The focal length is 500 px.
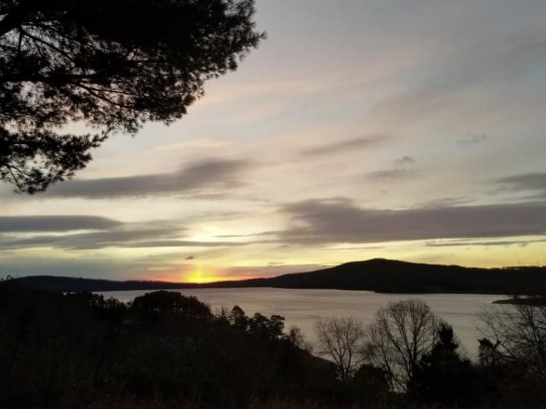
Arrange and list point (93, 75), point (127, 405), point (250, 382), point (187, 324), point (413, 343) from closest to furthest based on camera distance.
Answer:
1. point (127, 405)
2. point (93, 75)
3. point (250, 382)
4. point (187, 324)
5. point (413, 343)

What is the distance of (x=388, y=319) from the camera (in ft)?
230

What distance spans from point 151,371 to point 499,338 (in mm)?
33306

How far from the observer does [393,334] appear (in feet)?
198

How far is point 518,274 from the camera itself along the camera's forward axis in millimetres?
37336

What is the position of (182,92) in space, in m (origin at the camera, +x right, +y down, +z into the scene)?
(-1.67, -2.07, 9.17)

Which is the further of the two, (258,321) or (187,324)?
(258,321)

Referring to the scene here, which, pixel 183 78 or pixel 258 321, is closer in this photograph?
pixel 183 78

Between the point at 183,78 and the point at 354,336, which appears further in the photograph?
the point at 354,336

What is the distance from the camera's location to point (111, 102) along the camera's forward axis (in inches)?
356

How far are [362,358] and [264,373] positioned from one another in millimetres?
39388

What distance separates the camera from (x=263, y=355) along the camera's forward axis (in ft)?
72.0

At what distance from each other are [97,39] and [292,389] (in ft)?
34.5

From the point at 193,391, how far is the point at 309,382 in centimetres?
923

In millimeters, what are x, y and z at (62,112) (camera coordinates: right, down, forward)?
(-3936, -1732, 9237)

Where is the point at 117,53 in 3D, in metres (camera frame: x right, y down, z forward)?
(-2.53, -2.46, 8.05)

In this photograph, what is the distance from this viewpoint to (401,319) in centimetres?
5422

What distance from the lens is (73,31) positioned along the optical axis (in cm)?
771

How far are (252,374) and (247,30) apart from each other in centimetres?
1130

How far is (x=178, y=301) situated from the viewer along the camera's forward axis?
47423 millimetres

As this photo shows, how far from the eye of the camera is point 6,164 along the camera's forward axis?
866 cm

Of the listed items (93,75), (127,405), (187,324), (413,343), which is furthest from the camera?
(413,343)

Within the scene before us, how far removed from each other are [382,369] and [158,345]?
105ft
